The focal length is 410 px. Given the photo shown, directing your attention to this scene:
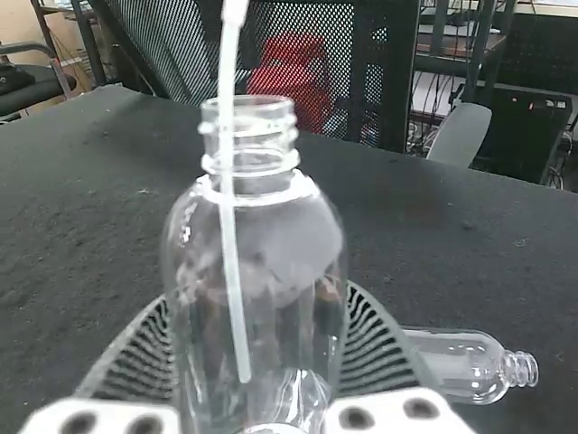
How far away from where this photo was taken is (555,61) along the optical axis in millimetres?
1537

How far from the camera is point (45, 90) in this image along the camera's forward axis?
1.83 metres

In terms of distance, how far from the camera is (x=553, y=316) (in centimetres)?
30.4

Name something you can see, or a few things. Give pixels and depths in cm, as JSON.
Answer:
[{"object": "open bottle", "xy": [263, 244], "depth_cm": 11.9}]

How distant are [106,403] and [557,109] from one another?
1.90 meters

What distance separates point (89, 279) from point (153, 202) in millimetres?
122

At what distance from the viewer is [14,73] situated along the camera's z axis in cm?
177.5

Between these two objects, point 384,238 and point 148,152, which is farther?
point 148,152

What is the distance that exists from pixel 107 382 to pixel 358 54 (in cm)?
55.5

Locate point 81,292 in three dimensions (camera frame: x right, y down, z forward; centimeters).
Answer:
(-17.3, 6.8, 35.4)

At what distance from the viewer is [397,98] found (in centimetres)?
58.2

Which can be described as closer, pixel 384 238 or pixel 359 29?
pixel 384 238

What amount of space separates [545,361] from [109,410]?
0.28 metres

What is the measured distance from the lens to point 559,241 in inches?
14.45

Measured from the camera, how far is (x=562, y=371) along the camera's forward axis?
0.27 m

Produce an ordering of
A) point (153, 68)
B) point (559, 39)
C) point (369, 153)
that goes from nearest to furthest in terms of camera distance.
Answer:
point (369, 153)
point (153, 68)
point (559, 39)

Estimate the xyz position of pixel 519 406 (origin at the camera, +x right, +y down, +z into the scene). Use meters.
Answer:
(0.145, 0.119, 0.251)

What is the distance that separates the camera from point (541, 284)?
12.98 inches
